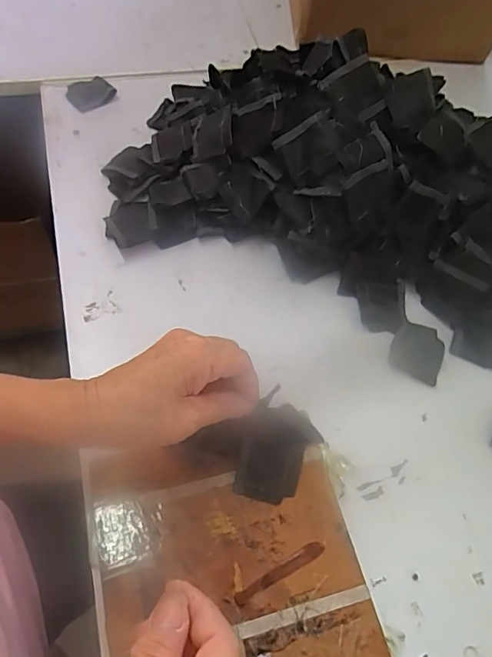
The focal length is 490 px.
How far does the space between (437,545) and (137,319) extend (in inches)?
12.43

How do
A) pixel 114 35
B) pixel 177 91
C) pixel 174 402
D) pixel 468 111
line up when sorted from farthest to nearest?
1. pixel 114 35
2. pixel 177 91
3. pixel 468 111
4. pixel 174 402

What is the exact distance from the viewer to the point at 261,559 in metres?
0.349

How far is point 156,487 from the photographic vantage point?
0.366m

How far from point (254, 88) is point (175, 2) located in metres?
0.385

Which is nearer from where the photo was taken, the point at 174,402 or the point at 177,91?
the point at 174,402

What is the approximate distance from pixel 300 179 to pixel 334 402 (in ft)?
0.674

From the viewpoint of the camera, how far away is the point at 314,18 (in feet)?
2.255

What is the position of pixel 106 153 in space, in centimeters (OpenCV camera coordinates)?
(-15.8, -19.8, 55.3)

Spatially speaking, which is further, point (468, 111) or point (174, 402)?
point (468, 111)

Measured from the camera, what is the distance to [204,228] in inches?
19.71

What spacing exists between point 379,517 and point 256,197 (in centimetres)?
31.1

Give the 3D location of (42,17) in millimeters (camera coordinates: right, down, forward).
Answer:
(-305, -467, 733)

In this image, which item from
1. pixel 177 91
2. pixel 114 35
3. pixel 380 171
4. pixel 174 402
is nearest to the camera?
pixel 174 402

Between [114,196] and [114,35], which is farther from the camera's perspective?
[114,35]

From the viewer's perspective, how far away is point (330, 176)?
17.33 inches

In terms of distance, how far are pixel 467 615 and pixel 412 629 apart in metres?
0.044

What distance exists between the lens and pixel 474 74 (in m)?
0.719

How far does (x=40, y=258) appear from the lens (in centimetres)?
94.1

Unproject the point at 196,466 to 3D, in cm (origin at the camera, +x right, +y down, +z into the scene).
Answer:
(-3.8, 10.6, 37.4)

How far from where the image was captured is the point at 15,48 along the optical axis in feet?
2.113

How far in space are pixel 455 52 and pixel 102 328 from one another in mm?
651

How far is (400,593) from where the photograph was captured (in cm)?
35.6
